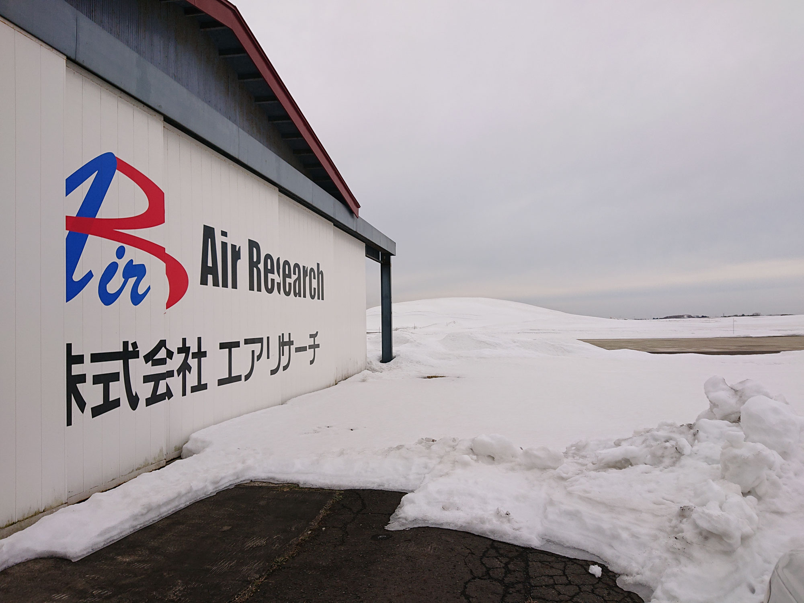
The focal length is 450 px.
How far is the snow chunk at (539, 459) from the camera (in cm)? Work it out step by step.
Edge pixels: (520, 457), (564, 458)
Actual size ≈ 40.4 cm
Apparent size = √((564 − 520)² + (458 − 457)²) = 44 px
Depth = focal length × actual size / apparent size = 450 × 40.4 / 44 = 413.2 cm
